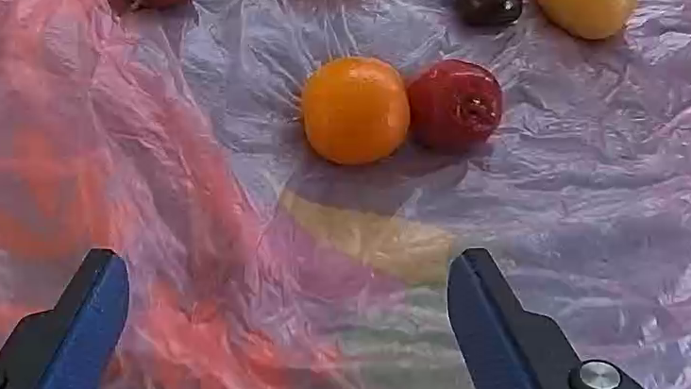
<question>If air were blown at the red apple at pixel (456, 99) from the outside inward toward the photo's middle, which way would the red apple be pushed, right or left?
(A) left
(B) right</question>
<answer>A</answer>
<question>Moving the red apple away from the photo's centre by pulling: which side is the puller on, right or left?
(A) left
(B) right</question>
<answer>B</answer>
